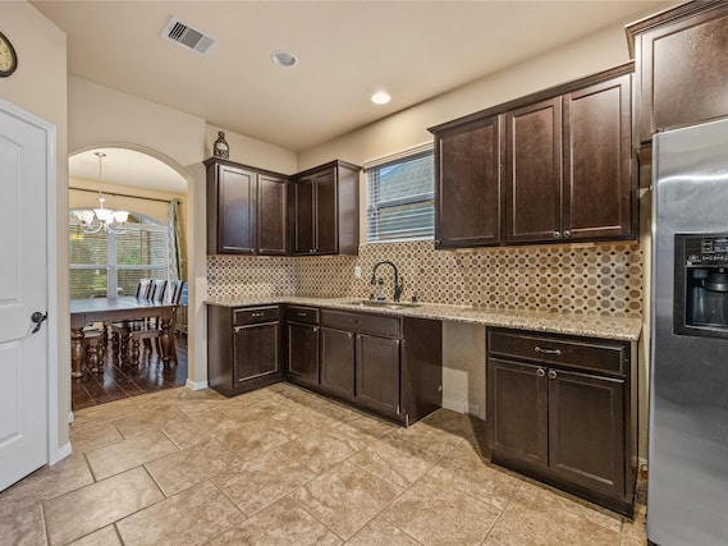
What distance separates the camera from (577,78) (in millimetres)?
2255

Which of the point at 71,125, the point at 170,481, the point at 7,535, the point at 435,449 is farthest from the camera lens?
the point at 71,125

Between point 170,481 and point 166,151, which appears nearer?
point 170,481

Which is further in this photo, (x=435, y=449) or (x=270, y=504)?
(x=435, y=449)

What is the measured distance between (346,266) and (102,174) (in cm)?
478

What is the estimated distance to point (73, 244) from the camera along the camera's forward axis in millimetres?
6212

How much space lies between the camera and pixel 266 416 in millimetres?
2969

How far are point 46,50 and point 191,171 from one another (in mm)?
1472

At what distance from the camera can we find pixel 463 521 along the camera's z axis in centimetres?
175

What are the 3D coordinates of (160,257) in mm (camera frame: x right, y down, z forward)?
(-4197, -314, 7229)

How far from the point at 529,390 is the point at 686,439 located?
0.68 meters

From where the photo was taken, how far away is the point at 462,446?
2.46 metres

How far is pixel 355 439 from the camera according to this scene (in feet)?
8.44

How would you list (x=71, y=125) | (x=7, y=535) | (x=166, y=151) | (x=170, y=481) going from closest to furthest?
(x=7, y=535)
(x=170, y=481)
(x=71, y=125)
(x=166, y=151)

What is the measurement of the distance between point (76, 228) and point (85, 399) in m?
4.30

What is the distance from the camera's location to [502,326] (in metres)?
2.13

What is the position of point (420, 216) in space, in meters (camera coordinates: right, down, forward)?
(0.54, -0.54, 3.41)

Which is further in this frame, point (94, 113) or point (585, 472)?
point (94, 113)

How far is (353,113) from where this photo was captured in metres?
3.59

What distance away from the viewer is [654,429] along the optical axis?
1.57 m

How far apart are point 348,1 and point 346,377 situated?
9.06ft

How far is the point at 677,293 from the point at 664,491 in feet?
2.85

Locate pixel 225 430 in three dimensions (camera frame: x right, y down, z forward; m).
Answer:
(-1.07, 1.22, 2.72)
